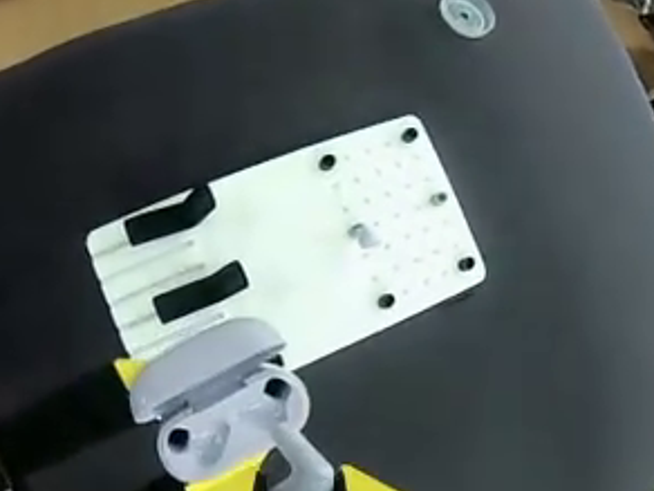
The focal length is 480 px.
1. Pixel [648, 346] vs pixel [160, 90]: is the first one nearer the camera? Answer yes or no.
No.
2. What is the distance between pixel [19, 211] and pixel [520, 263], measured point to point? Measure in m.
0.443m.
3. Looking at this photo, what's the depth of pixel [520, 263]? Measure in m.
0.419m.
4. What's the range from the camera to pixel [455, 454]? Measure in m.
0.375m.
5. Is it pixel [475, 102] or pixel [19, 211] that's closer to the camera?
Pixel [19, 211].
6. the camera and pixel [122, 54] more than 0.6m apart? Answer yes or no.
No.
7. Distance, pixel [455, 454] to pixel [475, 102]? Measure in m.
0.331m.
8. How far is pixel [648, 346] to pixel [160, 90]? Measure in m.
0.570m.
